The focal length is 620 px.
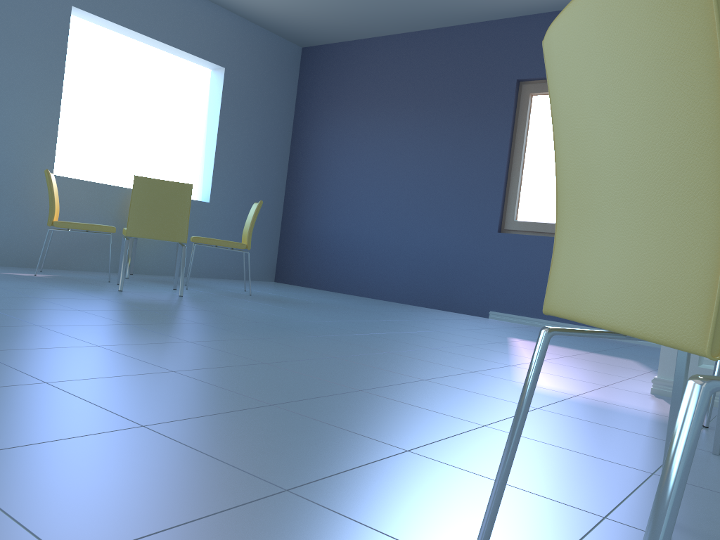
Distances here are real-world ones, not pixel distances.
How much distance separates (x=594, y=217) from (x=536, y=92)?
4.71 meters

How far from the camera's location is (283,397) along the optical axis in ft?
5.19

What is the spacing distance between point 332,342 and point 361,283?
3300mm

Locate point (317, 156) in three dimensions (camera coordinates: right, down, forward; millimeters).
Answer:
(-435, -1162, 6380)

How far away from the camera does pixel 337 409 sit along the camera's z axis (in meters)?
1.53

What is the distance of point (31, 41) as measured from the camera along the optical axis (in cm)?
446

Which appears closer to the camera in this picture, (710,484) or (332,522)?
(332,522)

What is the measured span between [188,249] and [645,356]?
12.8ft

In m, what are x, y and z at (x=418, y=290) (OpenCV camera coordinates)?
(0.52, 0.19, 5.57)

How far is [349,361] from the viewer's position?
224cm

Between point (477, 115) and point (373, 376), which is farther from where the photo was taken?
point (477, 115)

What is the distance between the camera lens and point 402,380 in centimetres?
201

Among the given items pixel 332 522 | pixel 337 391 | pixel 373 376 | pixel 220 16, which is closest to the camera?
pixel 332 522

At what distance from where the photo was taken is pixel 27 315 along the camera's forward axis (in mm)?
2404

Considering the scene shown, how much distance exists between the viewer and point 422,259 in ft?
18.2

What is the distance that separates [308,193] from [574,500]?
5.54 m

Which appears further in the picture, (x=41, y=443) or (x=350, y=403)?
(x=350, y=403)

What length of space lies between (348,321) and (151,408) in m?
2.28

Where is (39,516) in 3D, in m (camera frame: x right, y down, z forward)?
(-0.41, 0.31, 0.80)

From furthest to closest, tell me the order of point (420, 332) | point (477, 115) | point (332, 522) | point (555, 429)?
1. point (477, 115)
2. point (420, 332)
3. point (555, 429)
4. point (332, 522)

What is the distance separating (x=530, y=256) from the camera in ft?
16.3

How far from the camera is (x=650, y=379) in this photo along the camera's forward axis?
2720mm

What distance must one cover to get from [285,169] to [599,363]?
431 centimetres
